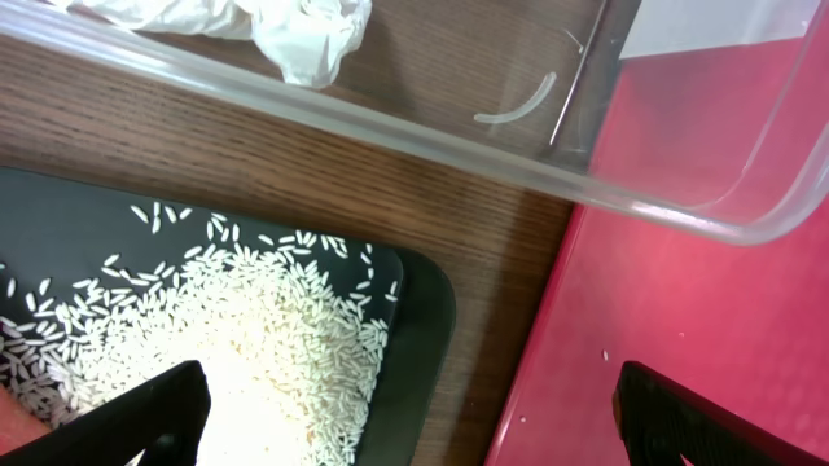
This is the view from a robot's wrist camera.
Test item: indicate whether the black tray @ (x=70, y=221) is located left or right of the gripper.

left

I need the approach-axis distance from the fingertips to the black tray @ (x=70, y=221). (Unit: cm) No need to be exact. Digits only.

6

